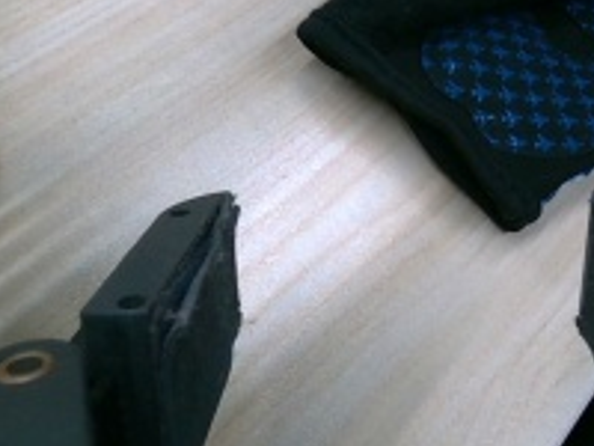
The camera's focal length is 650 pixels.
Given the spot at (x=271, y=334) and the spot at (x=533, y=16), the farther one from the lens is the spot at (x=533, y=16).
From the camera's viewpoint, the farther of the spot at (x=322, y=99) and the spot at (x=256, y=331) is the spot at (x=322, y=99).
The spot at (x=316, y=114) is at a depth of one hundred fifty-one millimetres.
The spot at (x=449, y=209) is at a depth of one hundred forty-four millimetres.
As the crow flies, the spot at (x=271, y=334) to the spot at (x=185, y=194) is thirty-five millimetres.
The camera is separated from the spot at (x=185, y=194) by one hundred thirty-nine millimetres.
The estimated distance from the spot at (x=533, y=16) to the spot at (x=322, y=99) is sixty-one millimetres.
